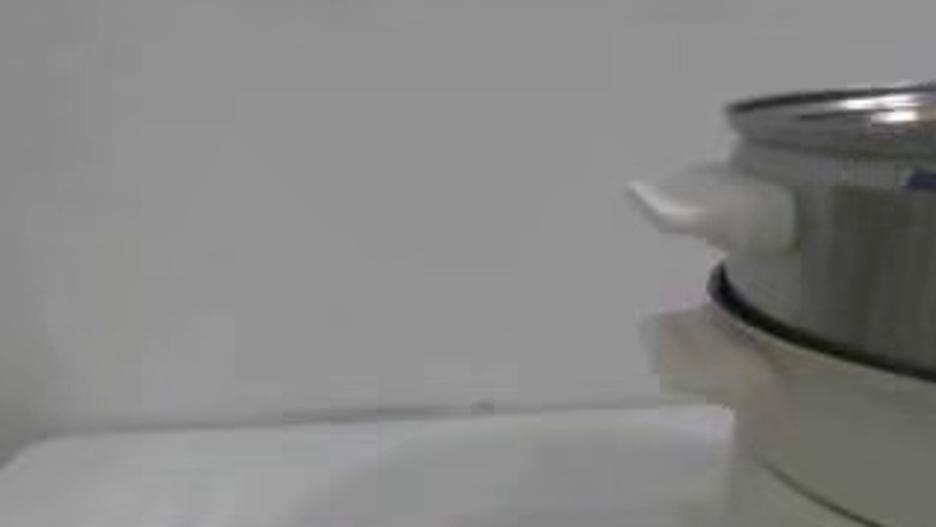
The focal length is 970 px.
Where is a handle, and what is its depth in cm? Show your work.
Position in the image: (722, 207)
Edge pixels: (637, 207), (793, 207)
Size in the image = 793 - 637 = 156 px
Actual size ~ 5.4 cm
Distance = focal length * actual size / size in the image = 970 * 5.4 / 156 = 33.6 cm
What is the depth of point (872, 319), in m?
0.304
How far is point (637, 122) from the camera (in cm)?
63.2
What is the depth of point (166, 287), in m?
0.668
